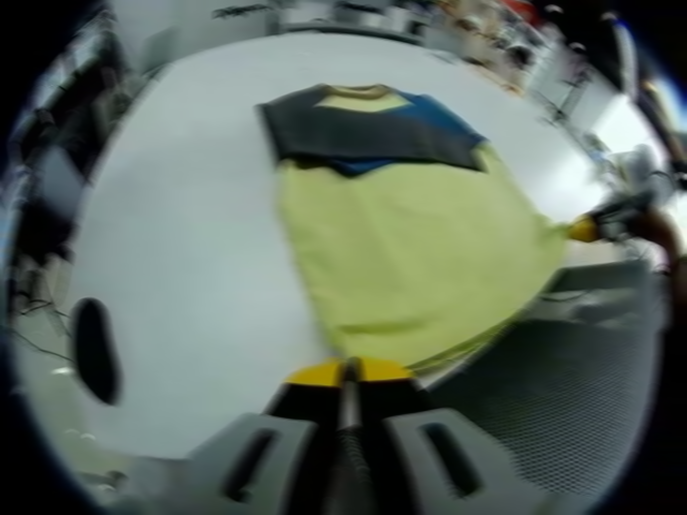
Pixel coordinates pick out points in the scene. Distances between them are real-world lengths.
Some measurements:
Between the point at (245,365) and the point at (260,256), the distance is 8.7 centimeters.
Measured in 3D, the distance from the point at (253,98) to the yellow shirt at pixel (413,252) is 35.0 centimeters.
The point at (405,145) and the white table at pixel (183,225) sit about 27.2 centimeters from each other.
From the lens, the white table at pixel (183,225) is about 17.7 centimeters away.
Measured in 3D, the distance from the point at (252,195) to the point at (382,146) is 16.0 centimeters.
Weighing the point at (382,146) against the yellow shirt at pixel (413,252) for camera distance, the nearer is the yellow shirt at pixel (413,252).
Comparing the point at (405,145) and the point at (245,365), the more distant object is the point at (405,145).
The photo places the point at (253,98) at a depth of 28.6 centimeters.
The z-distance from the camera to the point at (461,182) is 25.4 centimeters.
